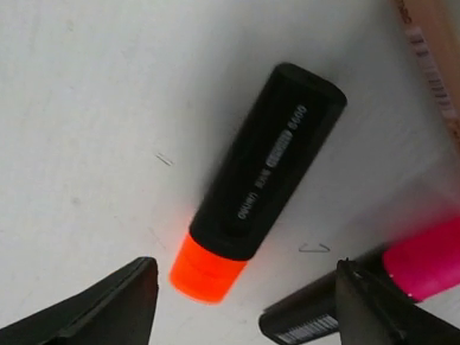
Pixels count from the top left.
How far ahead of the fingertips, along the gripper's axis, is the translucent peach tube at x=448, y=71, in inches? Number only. 1.1
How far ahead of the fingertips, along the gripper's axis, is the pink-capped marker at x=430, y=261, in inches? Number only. 0.4
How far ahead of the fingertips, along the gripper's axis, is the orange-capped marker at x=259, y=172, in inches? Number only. 0.9
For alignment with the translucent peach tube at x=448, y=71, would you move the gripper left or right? right
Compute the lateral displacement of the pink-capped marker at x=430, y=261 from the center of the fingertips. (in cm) right 6.5
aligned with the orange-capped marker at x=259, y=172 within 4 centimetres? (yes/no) Yes.
